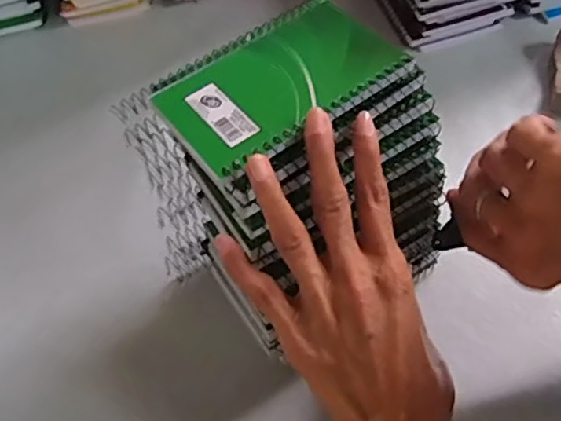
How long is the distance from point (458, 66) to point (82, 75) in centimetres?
34.2

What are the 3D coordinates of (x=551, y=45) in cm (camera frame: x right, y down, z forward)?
(24.0, -14.6, 51.8)

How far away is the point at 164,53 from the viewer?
57.7cm

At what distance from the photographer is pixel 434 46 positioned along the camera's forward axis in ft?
1.749

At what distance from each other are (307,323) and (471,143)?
9.68 inches

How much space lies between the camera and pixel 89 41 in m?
0.587

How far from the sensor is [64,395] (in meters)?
0.402

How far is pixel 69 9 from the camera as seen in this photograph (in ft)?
1.962

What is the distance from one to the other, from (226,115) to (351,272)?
108mm

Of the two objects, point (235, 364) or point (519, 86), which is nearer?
point (235, 364)

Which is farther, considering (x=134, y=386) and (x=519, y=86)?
(x=519, y=86)

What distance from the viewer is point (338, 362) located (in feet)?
0.974

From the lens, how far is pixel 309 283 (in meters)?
0.305

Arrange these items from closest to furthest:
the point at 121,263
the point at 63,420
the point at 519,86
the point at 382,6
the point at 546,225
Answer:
the point at 546,225 → the point at 63,420 → the point at 121,263 → the point at 519,86 → the point at 382,6

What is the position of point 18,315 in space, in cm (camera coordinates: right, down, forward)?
(-18.7, 7.4, 44.6)

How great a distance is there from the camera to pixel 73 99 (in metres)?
0.547

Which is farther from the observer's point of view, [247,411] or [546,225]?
[247,411]

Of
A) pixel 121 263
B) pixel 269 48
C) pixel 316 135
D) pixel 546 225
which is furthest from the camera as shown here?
pixel 121 263

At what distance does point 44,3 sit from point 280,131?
419 mm

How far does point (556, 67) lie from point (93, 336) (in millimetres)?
418

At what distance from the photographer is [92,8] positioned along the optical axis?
0.602 metres

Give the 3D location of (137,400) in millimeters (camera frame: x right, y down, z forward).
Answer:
(-88, 118, 389)

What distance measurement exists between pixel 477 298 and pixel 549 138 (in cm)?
16.0
